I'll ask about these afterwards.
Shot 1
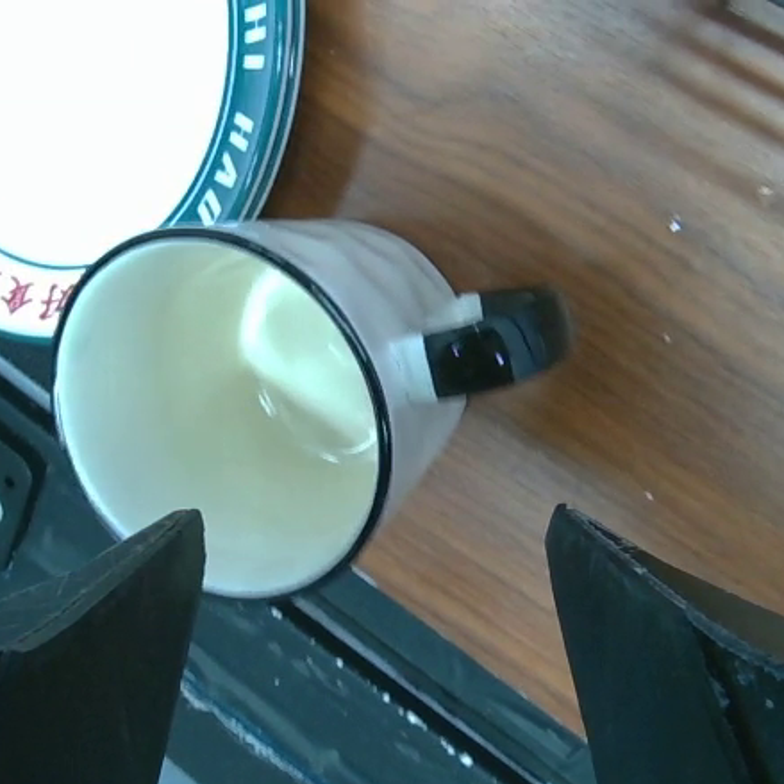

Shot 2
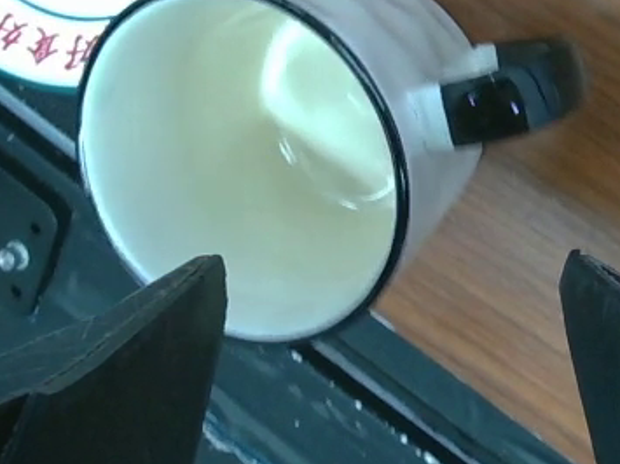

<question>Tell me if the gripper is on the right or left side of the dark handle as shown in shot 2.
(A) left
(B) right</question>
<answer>(A)</answer>
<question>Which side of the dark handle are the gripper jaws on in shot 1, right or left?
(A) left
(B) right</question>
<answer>(A)</answer>
